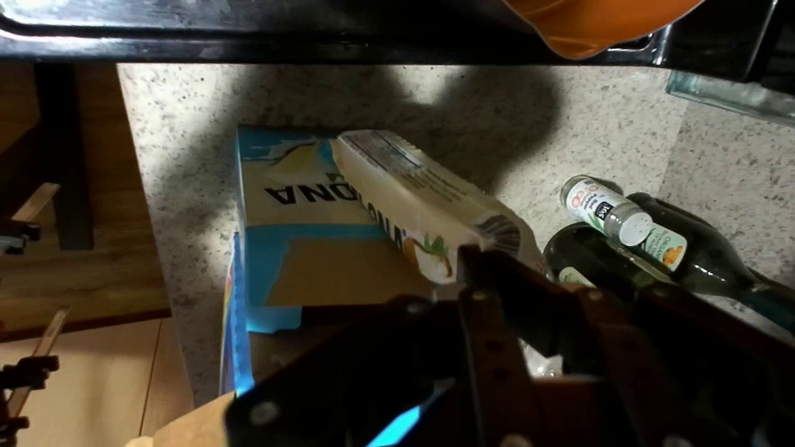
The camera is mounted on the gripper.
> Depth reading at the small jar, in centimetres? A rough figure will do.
49 cm
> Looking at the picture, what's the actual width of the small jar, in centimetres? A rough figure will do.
4 cm
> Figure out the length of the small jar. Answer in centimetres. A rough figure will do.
11 cm
